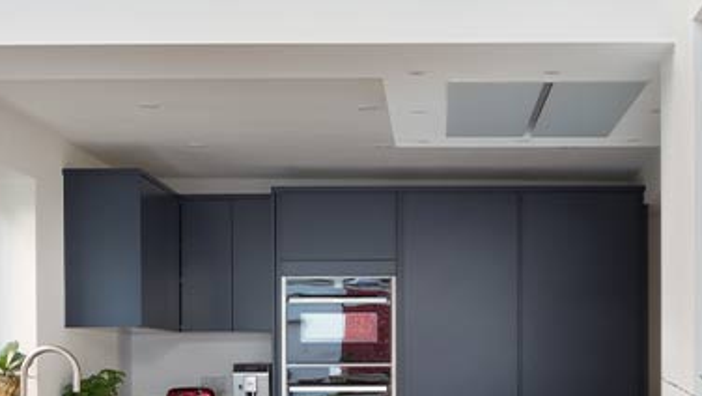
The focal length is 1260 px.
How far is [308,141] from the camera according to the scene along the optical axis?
6.04 m

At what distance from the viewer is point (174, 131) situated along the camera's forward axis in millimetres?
5844

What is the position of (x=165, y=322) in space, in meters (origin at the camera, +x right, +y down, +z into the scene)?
(-0.93, 0.63, 6.43)

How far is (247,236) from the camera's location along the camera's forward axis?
6.83 m

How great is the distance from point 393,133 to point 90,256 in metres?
1.61

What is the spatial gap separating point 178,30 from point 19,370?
2.22 m

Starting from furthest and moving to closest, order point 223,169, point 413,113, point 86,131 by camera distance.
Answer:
1. point 223,169
2. point 86,131
3. point 413,113

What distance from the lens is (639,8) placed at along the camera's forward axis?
11.0 ft

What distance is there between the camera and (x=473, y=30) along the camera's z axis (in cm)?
338

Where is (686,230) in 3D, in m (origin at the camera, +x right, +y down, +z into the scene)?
(0.88, 0.08, 3.26)

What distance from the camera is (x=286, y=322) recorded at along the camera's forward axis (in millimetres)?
6546

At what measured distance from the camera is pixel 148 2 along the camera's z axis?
3452mm

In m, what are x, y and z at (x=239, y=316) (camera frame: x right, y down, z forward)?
(-0.59, 0.64, 6.80)

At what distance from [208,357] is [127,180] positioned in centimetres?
143

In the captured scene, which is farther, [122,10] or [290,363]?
[290,363]

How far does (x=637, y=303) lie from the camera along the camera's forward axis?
6.42m

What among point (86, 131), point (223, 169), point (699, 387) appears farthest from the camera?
point (223, 169)

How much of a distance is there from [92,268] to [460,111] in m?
2.17

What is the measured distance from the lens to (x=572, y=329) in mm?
6420

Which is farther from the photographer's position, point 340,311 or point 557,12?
point 340,311

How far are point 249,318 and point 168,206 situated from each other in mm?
733

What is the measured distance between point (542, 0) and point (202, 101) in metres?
2.06

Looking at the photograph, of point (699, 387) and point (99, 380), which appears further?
point (99, 380)
